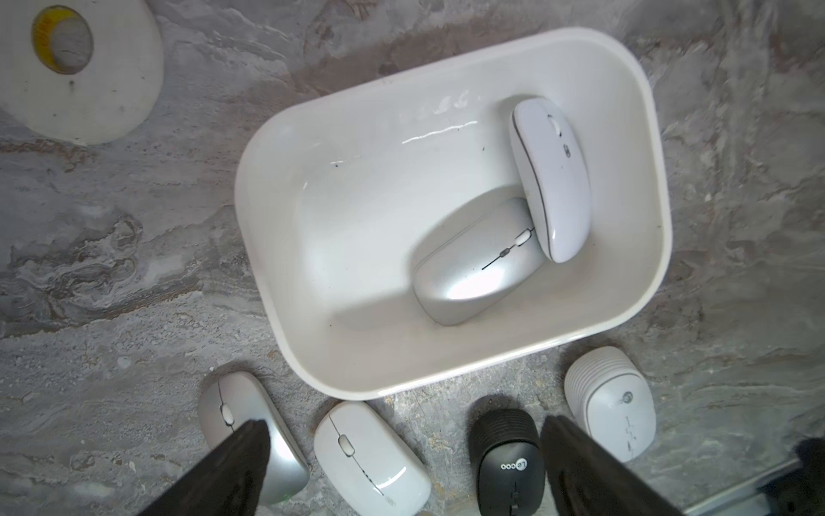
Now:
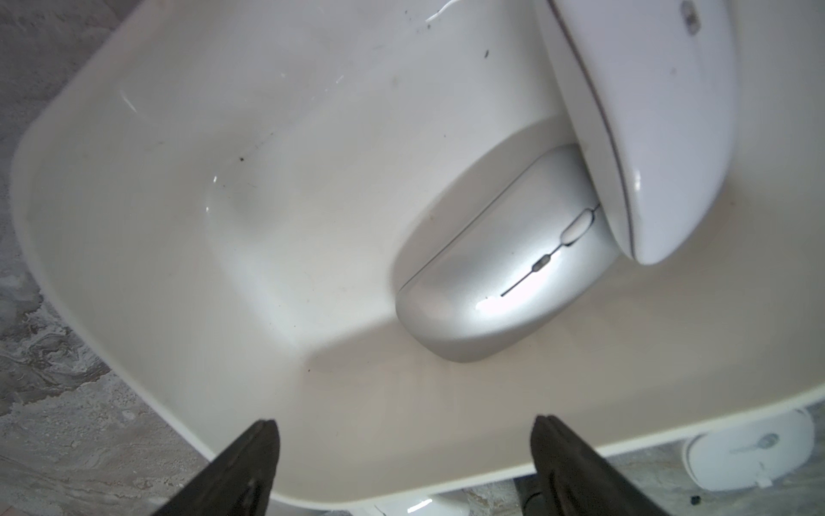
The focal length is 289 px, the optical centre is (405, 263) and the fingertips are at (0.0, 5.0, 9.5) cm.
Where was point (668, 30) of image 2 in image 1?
[560, 153]
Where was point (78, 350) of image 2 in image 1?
[115, 284]
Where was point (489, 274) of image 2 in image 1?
[475, 256]
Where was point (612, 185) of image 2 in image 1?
[540, 217]
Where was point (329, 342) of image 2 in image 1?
[352, 304]
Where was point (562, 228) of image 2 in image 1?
[515, 236]
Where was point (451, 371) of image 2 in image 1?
[442, 328]
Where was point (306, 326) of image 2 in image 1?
[338, 289]
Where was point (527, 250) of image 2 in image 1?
[497, 245]
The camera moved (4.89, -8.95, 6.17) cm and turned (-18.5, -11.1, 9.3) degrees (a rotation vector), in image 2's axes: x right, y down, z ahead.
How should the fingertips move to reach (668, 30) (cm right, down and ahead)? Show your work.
In image 1: (560, 153)
Lens distortion: small
With the camera's turn undone = (560, 153) rotated by (18.5, 11.1, -9.3) degrees = (656, -47)
Parallax in y = -47 - 30 = -77 px
Pixels from centre = -47 - 263 = -310 px
Depth = (focal length * move down - pixels from centre * move ahead) / parallax = (289 * (-8.95) - (-310) * 6.17) / (-77) = (-2586.55 - (-1912.7)) / (-77) = -673.85 / (-77) = 8.8 cm
Right of the camera ≈ 8.0 cm
Down from the camera ≈ -6.7 cm
Offset = (right, down, depth) - fingertips = (8.0, -6.7, 8.8) - (0.0, 5.0, 9.5) = (8.0, -11.7, -0.7) cm
Between the fingers? no
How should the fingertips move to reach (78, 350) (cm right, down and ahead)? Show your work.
In image 1: (115, 284)
Lens distortion: small
With the camera's turn undone = (115, 284) rotated by (18.5, 11.1, -9.3) degrees = (208, 230)
Parallax in x = 208 - 78 = 130 px
Pixels from centre = 208 - 405 = -197 px
Depth = (focal length * move right - pixels from centre * move ahead) / parallax = (289 * 4.89 - (-197) * 6.17) / 130 = (1413.21 - (-1215.49)) / 130 = 2628.7 / 130 = 20.2 cm
Right of the camera ≈ -22.9 cm
Down from the camera ≈ 5.7 cm
Offset = (right, down, depth) - fingertips = (-22.9, 5.7, 20.2) - (0.0, 5.0, 9.5) = (-22.9, 0.7, 10.7) cm
Between the fingers? no
